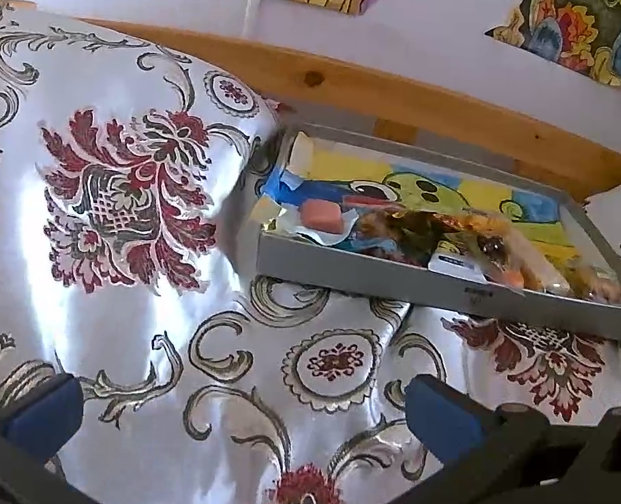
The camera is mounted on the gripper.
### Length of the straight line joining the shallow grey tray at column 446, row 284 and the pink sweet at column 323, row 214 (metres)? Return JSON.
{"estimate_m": 0.108}

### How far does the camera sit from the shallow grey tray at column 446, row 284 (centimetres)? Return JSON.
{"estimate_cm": 36.7}

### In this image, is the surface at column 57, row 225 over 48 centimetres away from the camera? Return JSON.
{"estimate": false}

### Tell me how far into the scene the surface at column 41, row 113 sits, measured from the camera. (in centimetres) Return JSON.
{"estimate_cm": 33.7}

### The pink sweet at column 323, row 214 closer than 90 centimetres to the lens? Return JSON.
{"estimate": true}

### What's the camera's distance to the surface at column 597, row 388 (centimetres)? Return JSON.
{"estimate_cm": 33.6}

